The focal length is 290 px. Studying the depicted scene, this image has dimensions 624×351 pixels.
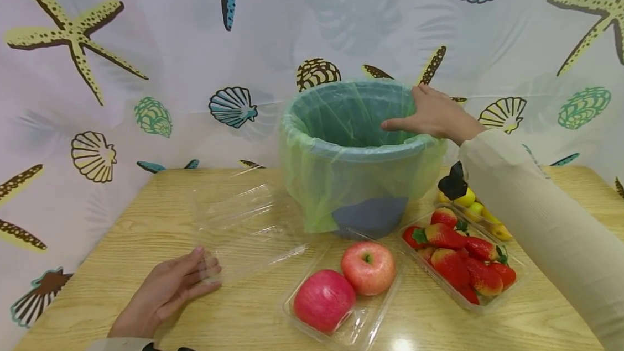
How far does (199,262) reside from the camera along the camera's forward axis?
17.43 inches

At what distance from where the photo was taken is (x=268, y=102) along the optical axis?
1.895 ft

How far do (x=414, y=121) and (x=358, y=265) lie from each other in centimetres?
22.8

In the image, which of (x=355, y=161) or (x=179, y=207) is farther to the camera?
(x=179, y=207)

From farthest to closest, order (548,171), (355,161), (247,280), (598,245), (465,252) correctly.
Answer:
(548,171) → (247,280) → (465,252) → (355,161) → (598,245)

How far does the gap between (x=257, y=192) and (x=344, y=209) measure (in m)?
0.240

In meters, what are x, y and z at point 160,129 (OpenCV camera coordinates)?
(-0.316, -0.108, 0.649)

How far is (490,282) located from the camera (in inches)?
15.02

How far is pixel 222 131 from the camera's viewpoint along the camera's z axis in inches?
25.09

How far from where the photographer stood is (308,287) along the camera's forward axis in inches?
15.05

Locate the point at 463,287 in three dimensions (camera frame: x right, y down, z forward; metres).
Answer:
(0.207, 0.170, 0.391)

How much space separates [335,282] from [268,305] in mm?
128

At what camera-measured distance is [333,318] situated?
363mm

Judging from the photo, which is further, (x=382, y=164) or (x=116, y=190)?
(x=116, y=190)

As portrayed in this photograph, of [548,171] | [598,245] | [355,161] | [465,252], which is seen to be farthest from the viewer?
[548,171]

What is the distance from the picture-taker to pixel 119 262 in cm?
53.9

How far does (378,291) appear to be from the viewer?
404mm

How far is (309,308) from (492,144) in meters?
0.293

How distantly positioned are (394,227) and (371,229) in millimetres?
55

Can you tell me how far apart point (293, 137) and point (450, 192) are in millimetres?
204

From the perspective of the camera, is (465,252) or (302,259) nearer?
(465,252)

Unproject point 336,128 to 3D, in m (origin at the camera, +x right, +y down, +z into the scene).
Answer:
(0.045, -0.094, 0.527)

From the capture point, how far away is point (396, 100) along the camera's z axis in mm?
481
